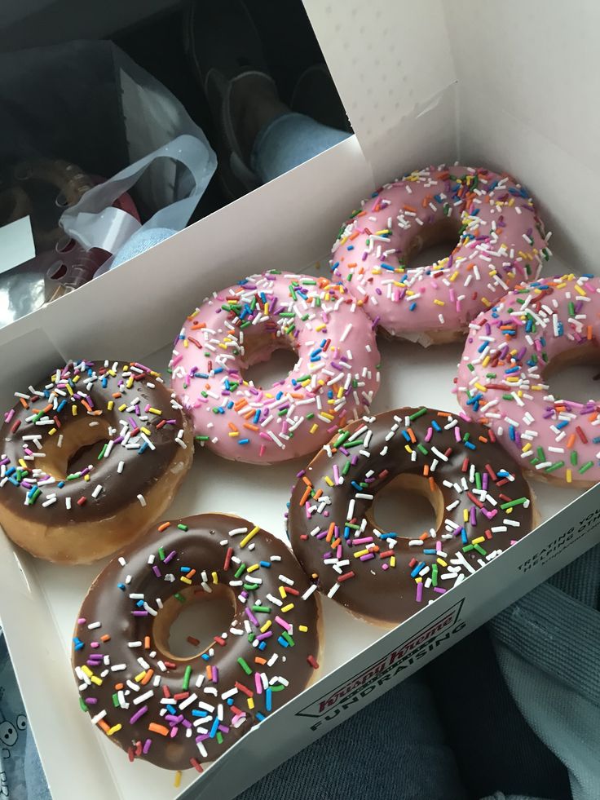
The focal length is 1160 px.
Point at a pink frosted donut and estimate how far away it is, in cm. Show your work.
Position in the image: (425, 223)
Opposite edges: (347, 285), (535, 212)
Apparent span = √((535 − 347)² + (285 − 212)²) = 202 px
Physical span ≈ 8.2 cm
Distance from the camera = focal length × physical span / apparent span = 1160 × 8.2 / 202 = 47.1 cm
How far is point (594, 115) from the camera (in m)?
0.426
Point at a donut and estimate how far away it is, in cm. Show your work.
Position in the image: (221, 665)
Opposite edges: (106, 734), (284, 545)
Apparent span = √((284 − 106)² + (734 − 545)²) = 260 px
Physical span ≈ 9.1 cm
Distance from the camera = focal length × physical span / apparent span = 1160 × 9.1 / 260 = 40.6 cm
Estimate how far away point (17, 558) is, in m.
0.443
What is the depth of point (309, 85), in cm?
58.5
